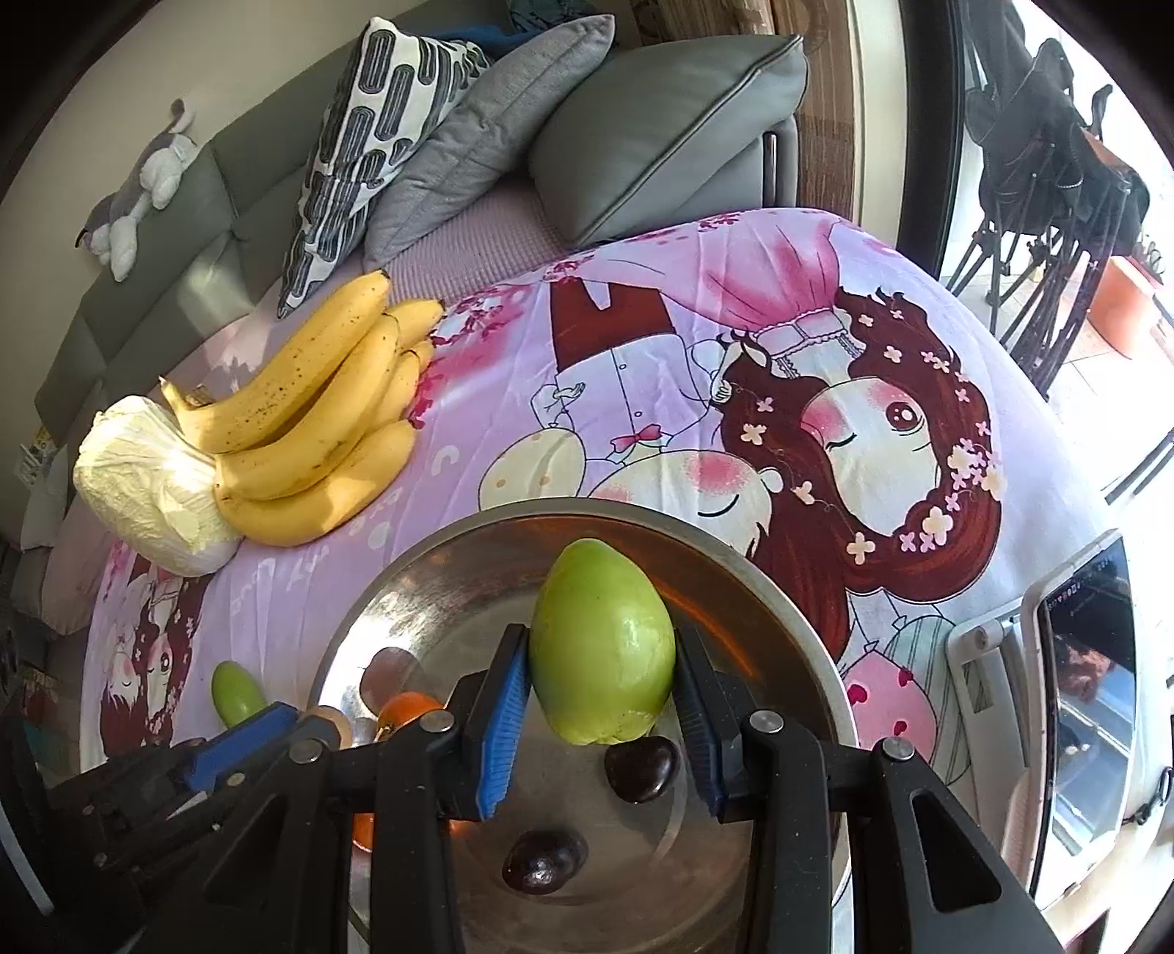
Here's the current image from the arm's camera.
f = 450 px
To grasp the green fruit at pixel [601, 630], what opening width is needed? 3.5 centimeters
longest dimension the green fruit at pixel [601, 630] 5.2 centimeters
Is it the green fruit at pixel [601, 630] or the dark cherry at pixel [544, 859] that's closer to the camera? the green fruit
Say how far the steel bowl at pixel [662, 879] is from the green fruit at pixel [601, 630]. 12.3 centimeters
